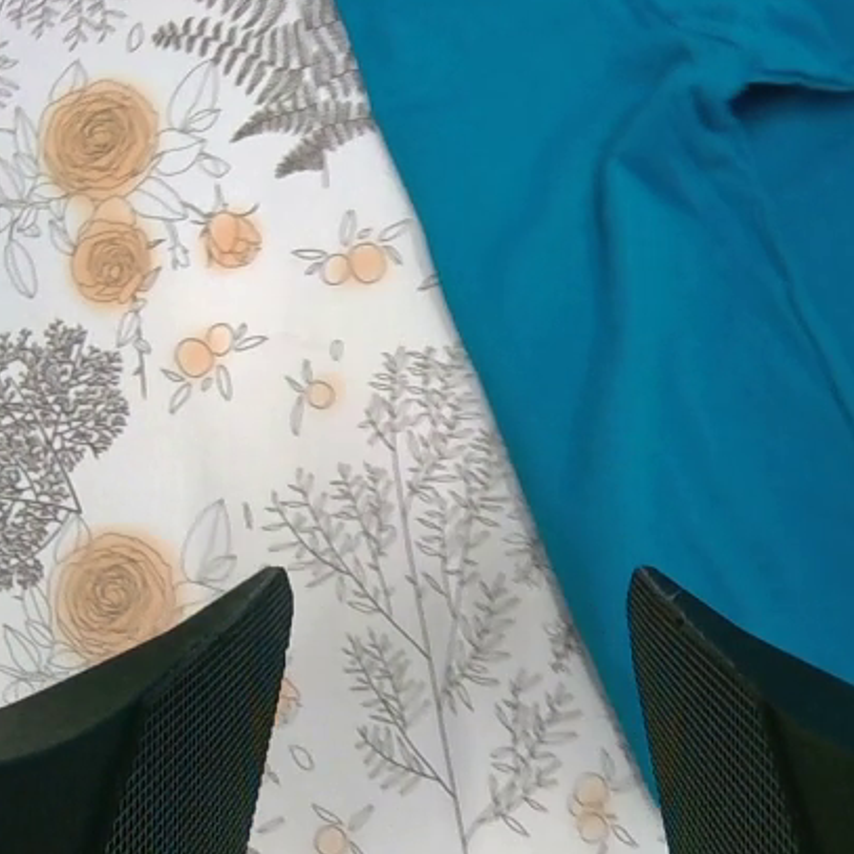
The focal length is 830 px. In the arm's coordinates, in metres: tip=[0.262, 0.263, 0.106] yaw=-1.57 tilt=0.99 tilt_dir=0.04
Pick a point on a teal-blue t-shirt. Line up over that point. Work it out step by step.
Teal-blue t-shirt: pixel (783, 231)
Spot straight below the gripper: (483, 582)
Offset right in the picture ≈ 0.087 m
Offset up in the picture ≈ 0.100 m
Picture right, in the arm's axes = (cos(yaw), sin(yaw)) = (cos(-1.57), sin(-1.57)) = (0.001, -1.000)
Picture up, in the arm's axes = (-sin(yaw), cos(yaw)) = (1.000, 0.001)
Move = offset right × picture right + offset up × picture up = 0.087 × (0.001, -1.000) + 0.100 × (1.000, 0.001) = (0.100, -0.087) m
New position = tip + move = (0.262, 0.263) + (0.100, -0.087) = (0.362, 0.176) m
Length of the move = √(0.100² + (-0.087)²) = 0.133 m
Lined up already (within 0.02 m)? 0.133 ≥ 0.02, so no
